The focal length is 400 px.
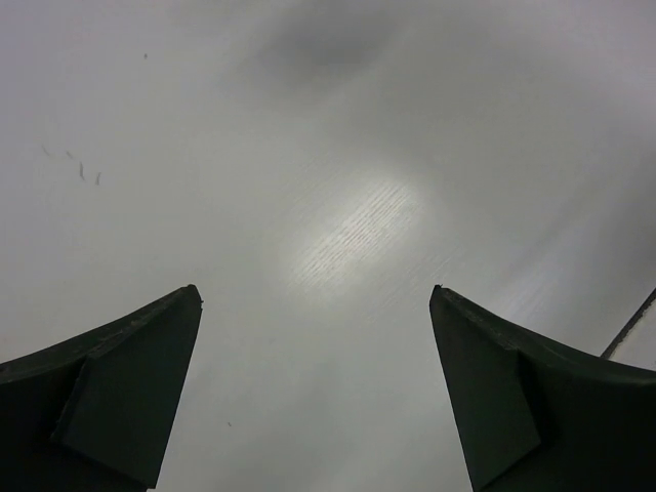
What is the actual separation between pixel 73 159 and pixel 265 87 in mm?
202

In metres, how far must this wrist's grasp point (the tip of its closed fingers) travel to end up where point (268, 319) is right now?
0.236

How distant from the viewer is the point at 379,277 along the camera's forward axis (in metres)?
0.394

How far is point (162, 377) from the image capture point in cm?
11.7

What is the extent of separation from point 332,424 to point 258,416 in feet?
0.218

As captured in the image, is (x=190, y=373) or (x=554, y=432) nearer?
(x=554, y=432)

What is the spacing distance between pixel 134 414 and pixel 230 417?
0.908 feet

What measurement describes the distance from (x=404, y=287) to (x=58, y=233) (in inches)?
12.94

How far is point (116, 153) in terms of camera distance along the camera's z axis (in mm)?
389

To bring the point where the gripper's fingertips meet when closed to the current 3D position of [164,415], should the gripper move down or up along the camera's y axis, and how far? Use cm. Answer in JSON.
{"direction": "down", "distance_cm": 3.2}

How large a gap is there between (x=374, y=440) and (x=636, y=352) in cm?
28.2

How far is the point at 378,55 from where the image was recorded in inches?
17.58

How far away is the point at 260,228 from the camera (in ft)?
1.281

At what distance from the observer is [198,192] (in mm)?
391

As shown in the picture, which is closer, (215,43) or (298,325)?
(298,325)

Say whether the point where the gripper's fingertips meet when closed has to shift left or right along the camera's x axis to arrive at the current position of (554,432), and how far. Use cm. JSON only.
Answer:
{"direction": "right", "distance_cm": 4.5}

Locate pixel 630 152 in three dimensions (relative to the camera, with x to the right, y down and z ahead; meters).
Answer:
(0.345, -0.109, 0.459)

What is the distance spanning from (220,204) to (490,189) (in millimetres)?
281

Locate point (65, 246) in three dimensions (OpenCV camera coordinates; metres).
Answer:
(-0.245, 0.000, 0.366)

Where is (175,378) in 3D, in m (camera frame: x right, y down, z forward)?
(-0.050, 0.042, 0.127)

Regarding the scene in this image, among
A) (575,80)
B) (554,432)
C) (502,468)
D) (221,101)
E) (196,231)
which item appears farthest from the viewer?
(575,80)

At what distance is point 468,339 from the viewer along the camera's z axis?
0.362 ft

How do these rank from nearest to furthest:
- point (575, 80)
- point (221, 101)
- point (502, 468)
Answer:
point (502, 468) < point (221, 101) < point (575, 80)

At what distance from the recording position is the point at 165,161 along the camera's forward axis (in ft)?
1.290

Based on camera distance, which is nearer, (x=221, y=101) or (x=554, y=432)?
(x=554, y=432)

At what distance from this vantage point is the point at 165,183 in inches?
15.30

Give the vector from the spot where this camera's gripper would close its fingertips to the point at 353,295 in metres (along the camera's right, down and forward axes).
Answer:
(0.027, 0.029, 0.238)
